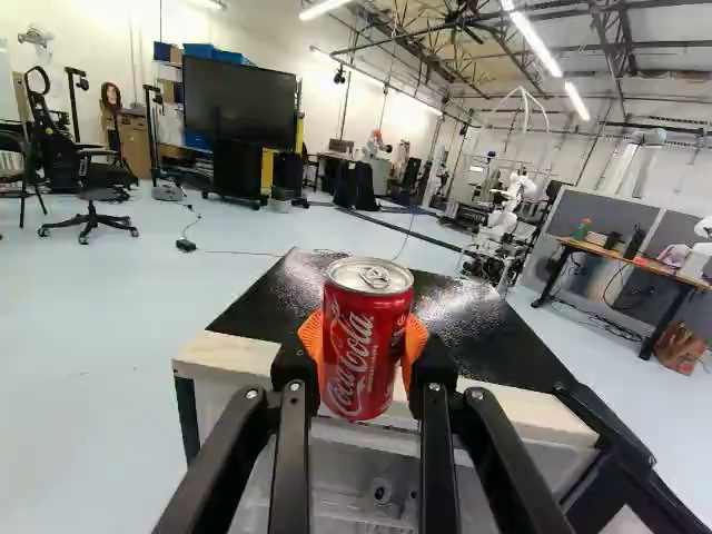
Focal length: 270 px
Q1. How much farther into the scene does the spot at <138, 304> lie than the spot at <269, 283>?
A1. around 106.5 cm

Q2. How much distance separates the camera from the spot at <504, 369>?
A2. around 34.4 cm

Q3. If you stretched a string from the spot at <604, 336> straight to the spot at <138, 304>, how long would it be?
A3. around 367.6 cm

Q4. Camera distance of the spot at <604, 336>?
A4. around 245.1 cm

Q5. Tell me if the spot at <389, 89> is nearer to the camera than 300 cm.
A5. no

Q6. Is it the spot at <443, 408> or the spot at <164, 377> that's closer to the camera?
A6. the spot at <443, 408>

